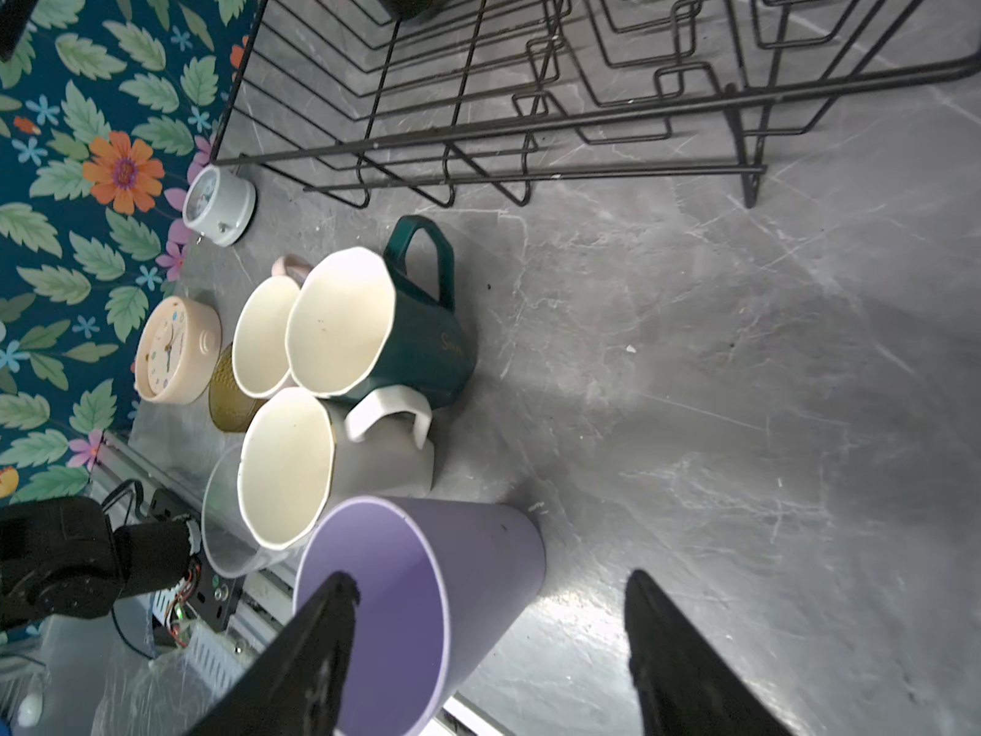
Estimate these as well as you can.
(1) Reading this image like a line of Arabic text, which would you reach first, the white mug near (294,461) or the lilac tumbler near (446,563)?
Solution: The lilac tumbler
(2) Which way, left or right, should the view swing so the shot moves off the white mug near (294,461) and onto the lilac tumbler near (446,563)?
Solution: Right
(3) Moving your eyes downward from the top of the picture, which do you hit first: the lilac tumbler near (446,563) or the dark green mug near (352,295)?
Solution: The dark green mug
